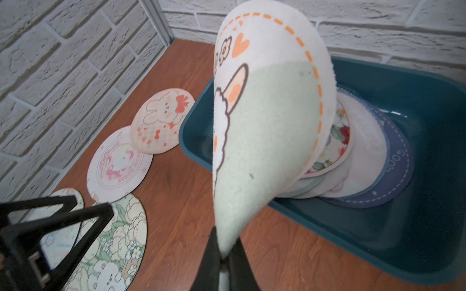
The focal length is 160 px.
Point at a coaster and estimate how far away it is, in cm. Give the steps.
Pixel: (118, 167)
Endpoints: (87, 189), (136, 150)
Apparent size = √((136 − 87)² + (189 − 150)²) = 63 px
True size ≈ 13.4 cm
Distance from the camera = focal length × true size / apparent size = 160 × 13.4 / 63 = 34.0 cm
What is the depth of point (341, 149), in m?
0.262
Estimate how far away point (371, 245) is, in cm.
21.6
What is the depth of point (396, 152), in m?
0.249
